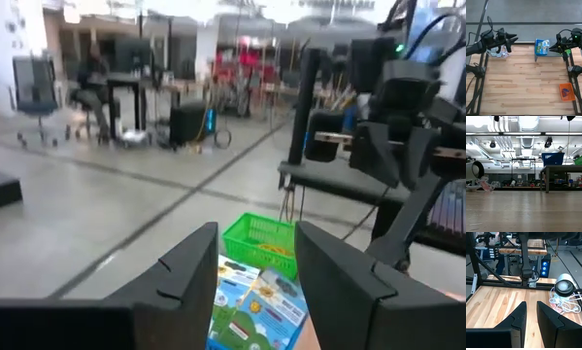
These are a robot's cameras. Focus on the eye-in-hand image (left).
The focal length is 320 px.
Q: Tell me the distance between the camera and the packets @ (253, 306). Measure in meters. Roughly is fine.
A: 0.4
Q: Tell me the distance between the camera and the spot at (243, 295). Measure in meters. Roughly is fine.
A: 0.4
Q: Tell me the distance between the camera and the spot at (229, 40). Measure in meters. Roughly is fine.
A: 5.0
Q: Tell me the distance between the camera and the spot at (39, 179). Measure in meters. Roughly is fine.
A: 3.3
Q: Tell me the distance between the camera and the spot at (214, 286). Measure in meters. Roughly is fine.
A: 0.1
Q: Tell me the distance between the camera and the spot at (242, 174). Measure in meters. Roughly is fine.
A: 3.7
Q: Roughly how far is the packets @ (253, 306) from the spot at (39, 179) in the actual scene in meters? Roughly is fine.
A: 3.6
